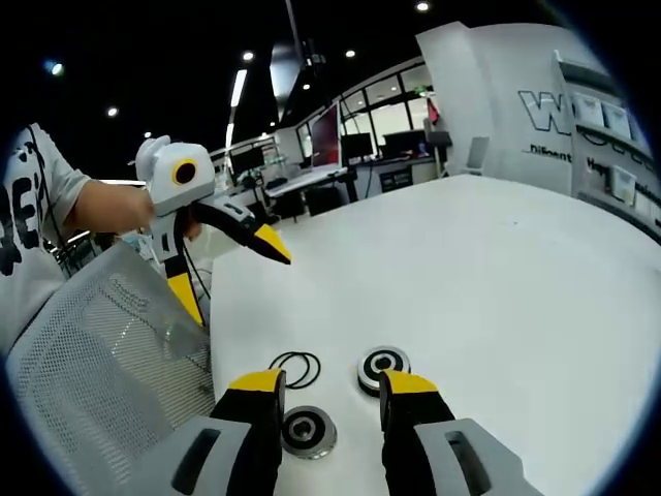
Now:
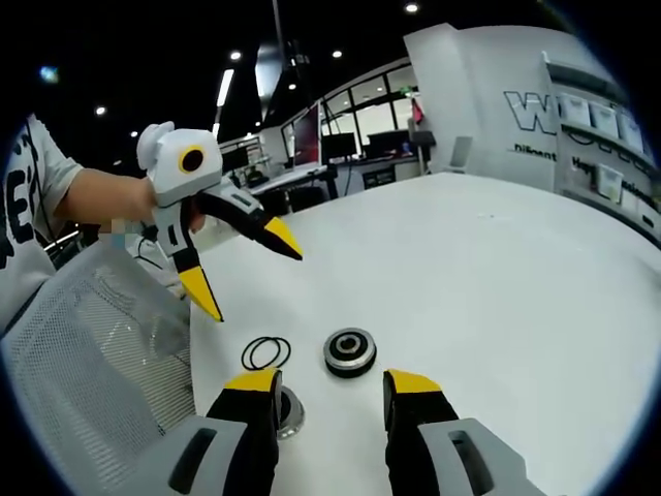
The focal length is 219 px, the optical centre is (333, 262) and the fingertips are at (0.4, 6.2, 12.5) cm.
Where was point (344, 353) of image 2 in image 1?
[371, 367]
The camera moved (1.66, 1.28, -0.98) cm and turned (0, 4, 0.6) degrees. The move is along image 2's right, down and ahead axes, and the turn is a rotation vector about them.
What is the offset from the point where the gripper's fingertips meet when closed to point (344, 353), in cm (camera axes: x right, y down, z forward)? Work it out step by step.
Match in image 1: (371, 367)
Lens distortion: too large to triangulate
Depth: about 15.9 cm
Right of the camera: about 0.9 cm
Down from the camera: about 7.1 cm
From the fingertips = (right, down, depth) - fingertips = (0.9, 7.1, 15.9) - (0.4, 6.2, 12.5) = (0.5, 0.9, 3.4) cm
If I closed now, would that point be between the fingertips? no
